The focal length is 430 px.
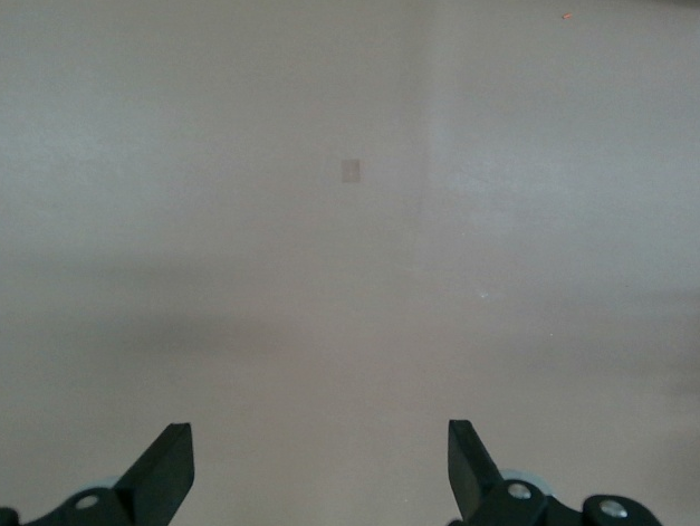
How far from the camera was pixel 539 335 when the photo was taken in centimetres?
60.1

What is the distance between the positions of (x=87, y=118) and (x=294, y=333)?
37.7 cm

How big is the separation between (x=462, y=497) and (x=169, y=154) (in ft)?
1.766

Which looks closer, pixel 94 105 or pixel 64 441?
pixel 94 105

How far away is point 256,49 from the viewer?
0.538 meters

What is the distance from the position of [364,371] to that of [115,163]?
424mm

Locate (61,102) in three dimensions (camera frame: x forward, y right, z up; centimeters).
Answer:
(53.5, -35.8, 20.0)

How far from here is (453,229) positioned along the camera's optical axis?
0.577 metres

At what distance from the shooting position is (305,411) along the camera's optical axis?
0.601 m

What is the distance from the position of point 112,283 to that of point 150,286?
0.049 metres

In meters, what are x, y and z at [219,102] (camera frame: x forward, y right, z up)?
(0.544, -0.164, 0.202)

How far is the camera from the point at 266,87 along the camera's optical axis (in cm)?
54.4

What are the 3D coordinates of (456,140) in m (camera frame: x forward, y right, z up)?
(0.563, 0.138, 0.160)

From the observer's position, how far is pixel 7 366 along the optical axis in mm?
572

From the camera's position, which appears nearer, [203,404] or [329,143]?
[329,143]

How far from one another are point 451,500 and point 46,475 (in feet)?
1.882

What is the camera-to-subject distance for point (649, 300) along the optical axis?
60.2 cm

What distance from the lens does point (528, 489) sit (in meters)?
0.104

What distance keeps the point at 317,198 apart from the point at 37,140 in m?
0.357

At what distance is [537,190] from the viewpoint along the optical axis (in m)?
0.576

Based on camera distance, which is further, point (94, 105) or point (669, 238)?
point (669, 238)
